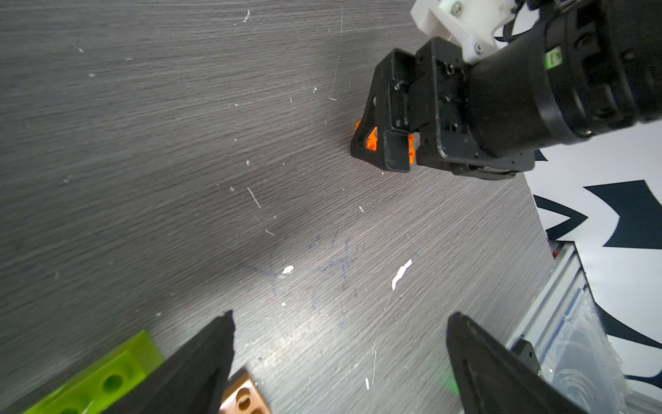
the lime green lego brick at (111, 377) side-to-side offset from the gripper axis (cm; positive means right) ... -10
camera depth of the lime green lego brick at (111, 377) (cm) ... 10
Vertical end effector aim correction toward the lime green lego brick at (111, 377) (wrist cam) ... down
